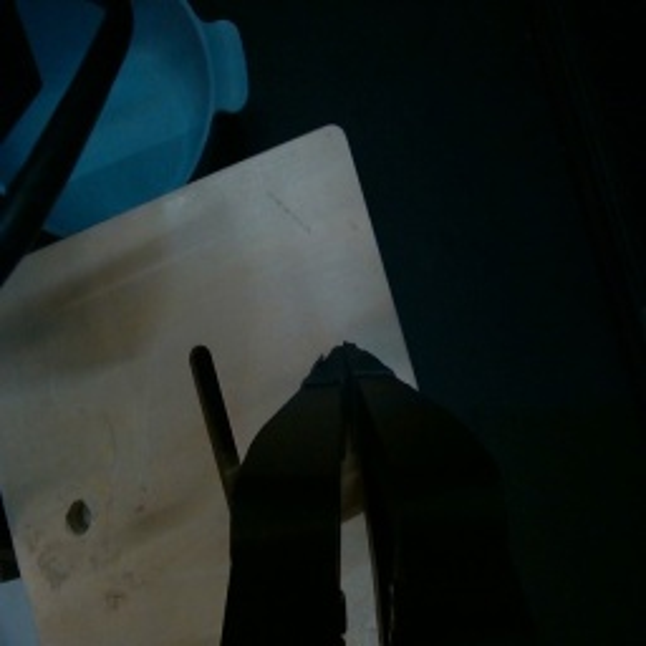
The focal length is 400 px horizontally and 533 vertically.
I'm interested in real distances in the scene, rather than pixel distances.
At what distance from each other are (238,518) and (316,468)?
0.054 ft

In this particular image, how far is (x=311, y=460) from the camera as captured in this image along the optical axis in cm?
8.0

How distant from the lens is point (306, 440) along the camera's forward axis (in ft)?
0.283

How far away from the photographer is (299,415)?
0.096 meters

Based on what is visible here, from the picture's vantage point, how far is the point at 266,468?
78 millimetres

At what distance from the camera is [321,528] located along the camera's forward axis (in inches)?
2.79

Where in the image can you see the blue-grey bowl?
(142, 102)

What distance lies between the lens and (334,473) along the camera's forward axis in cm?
7.7

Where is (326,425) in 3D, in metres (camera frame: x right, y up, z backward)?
(0.001, -0.018, -0.092)

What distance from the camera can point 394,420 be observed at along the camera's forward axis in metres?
0.092

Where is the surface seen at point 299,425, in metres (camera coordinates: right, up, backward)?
(-0.005, -0.018, -0.092)

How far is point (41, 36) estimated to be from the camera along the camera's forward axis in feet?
0.864
